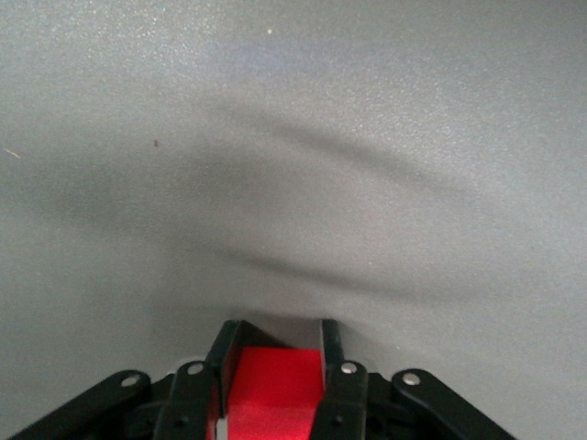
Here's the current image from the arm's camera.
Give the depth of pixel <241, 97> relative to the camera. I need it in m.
0.138 m
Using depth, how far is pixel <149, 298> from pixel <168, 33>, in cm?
10.8 cm
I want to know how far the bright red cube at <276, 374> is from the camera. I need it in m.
0.134 m
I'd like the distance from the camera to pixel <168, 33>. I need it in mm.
134 mm
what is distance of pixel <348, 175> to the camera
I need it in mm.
142 mm
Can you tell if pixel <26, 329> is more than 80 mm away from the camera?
yes
